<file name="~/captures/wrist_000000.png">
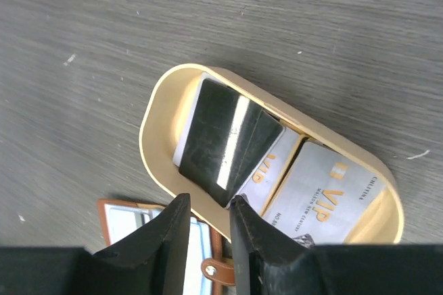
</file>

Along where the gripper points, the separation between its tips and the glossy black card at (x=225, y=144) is 3in.
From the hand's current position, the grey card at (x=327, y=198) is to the right.
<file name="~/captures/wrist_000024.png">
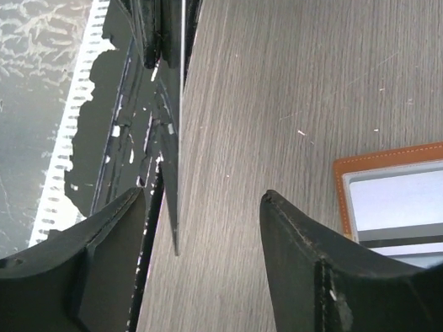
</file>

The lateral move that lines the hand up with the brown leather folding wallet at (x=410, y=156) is 6in right.
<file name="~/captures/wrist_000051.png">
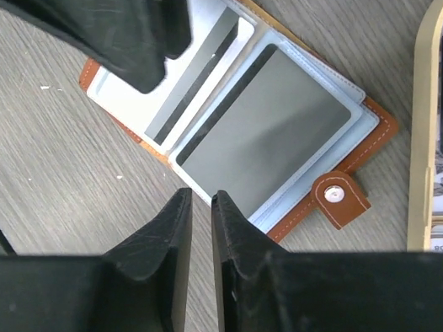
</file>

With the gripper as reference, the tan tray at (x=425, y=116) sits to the right.
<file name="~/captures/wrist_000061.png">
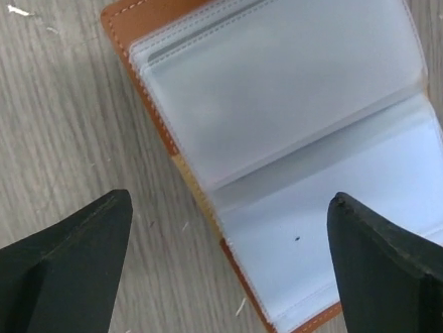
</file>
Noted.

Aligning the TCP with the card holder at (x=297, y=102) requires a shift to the right.
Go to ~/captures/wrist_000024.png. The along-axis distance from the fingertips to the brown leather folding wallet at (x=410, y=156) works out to 3in.
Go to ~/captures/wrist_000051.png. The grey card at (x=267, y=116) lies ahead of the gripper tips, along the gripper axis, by 2in.
